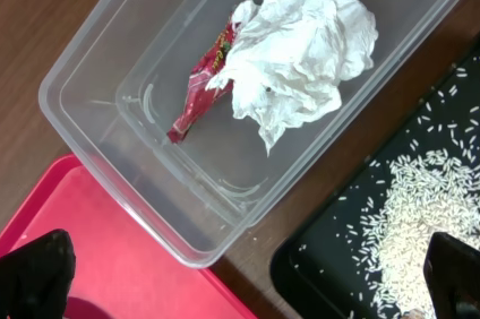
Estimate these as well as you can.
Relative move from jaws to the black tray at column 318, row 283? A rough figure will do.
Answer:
Right: 2 in, down: 7 in, forward: 6 in.
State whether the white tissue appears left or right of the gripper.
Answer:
Right.
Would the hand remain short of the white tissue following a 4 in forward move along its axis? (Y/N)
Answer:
Y.
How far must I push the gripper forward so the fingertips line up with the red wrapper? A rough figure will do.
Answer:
9 in.
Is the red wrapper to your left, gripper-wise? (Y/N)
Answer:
Y.
